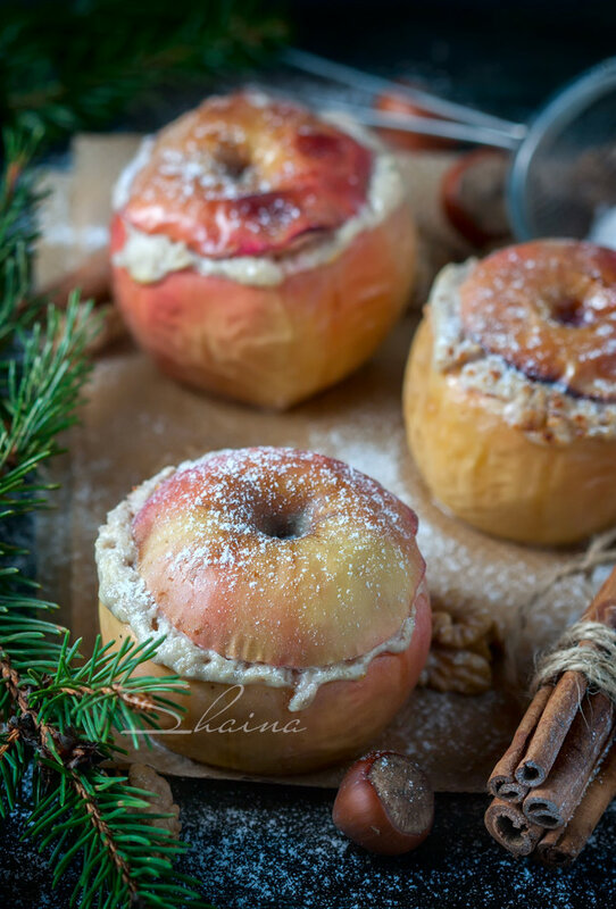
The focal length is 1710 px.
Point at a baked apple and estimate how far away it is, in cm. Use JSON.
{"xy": [269, 605], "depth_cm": 37.1}
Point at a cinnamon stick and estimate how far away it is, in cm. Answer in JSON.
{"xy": [517, 750], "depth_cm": 37.8}
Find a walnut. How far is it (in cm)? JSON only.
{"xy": [459, 650], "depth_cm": 42.6}
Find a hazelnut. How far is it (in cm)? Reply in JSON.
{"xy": [384, 803], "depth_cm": 37.3}
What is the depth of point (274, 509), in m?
0.395
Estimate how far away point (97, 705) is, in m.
0.351
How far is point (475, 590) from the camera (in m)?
0.452
